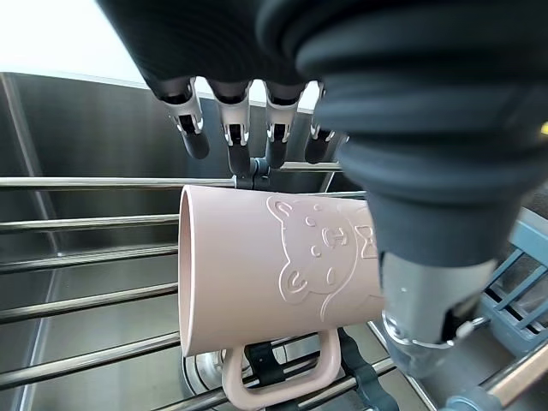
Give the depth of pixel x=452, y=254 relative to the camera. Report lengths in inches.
Estimated at 2.0 in.
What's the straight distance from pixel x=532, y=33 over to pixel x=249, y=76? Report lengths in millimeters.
Estimated: 60 mm.
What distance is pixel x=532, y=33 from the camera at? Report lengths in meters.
0.035 m, roughly.
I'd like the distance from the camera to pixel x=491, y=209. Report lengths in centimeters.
That's 4.6 cm.
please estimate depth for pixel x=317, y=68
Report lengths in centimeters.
It's 5.0 cm away.
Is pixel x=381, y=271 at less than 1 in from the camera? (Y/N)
N.
